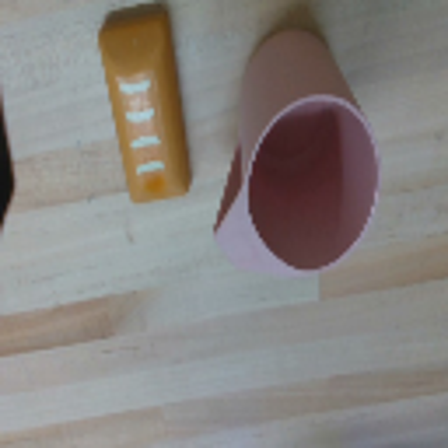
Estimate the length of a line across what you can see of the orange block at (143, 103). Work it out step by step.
True size ~ 4.9 cm
Edge pixels: (112, 108), (181, 98)
Size in pixels = sqrt((181 - 112)**2 + (108 - 98)**2) = 70 px
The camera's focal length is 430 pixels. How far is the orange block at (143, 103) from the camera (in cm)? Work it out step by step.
Distance from the camera = focal length * true size / size in pixels = 430 * 4.9 / 70 = 30.1 cm
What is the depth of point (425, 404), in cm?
45.1
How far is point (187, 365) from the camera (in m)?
0.429
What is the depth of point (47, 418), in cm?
45.2
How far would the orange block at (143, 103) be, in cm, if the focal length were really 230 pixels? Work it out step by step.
Distance from the camera = focal length * true size / size in pixels = 230 * 4.9 / 70 = 16.1 cm
